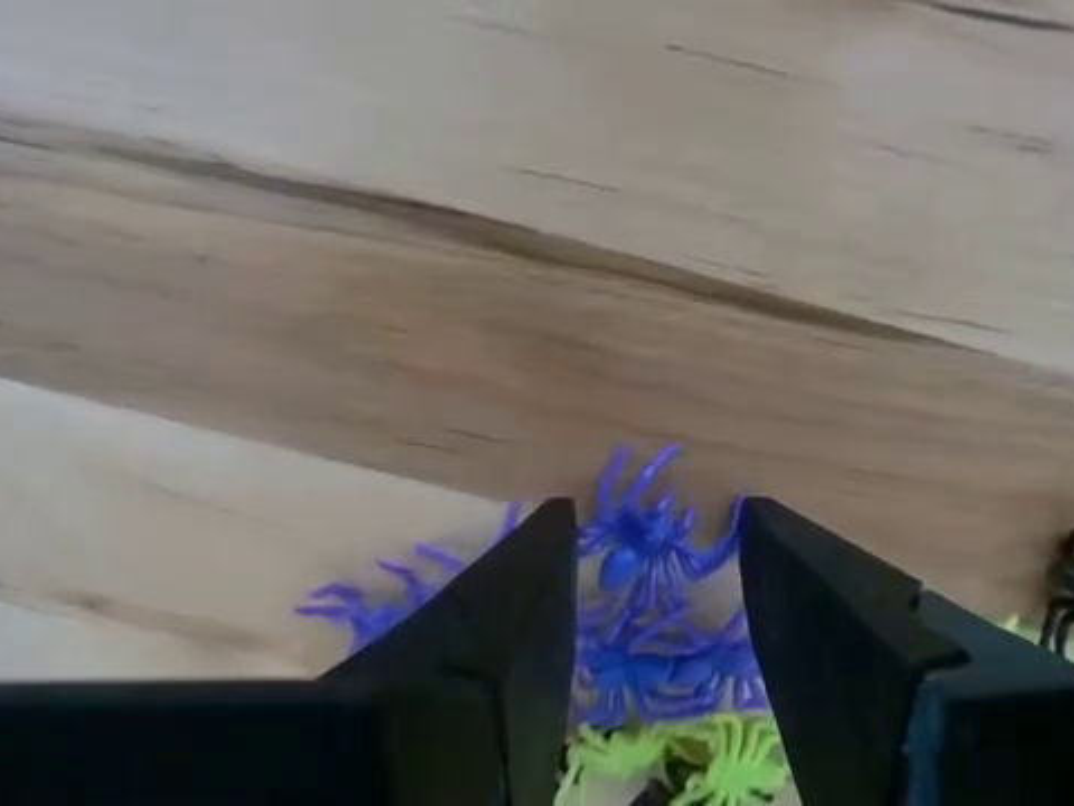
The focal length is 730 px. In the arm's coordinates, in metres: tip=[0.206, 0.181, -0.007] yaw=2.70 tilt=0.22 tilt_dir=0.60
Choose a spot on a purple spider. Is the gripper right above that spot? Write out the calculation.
Purple spider: at (638, 529)
Where the gripper would land: (671, 516)
Error right in the picture ≈ -0.005 m
Error up in the picture ≈ -0.003 m
Picture right, in the arm's axes = (cos(yaw), sin(yaw)) = (cos(2.70), sin(2.70)) = (-0.904, 0.427)
Picture up, in the arm's axes = (-sin(yaw), cos(yaw)) = (-0.427, -0.904)
Move = error right × picture right + error up × picture up = -0.005 × (-0.904, 0.427) + (-0.003) × (-0.427, -0.904) = (0.006, 0.001) m
Target = tip + move = (0.206, 0.181) + (0.006, 0.001) = (0.212, 0.182) m
Length of the move = √(0.006² + 0.001²) = 0.006 m
Lined up (within 0.02 m)? 0.006 < 0.02, so yes
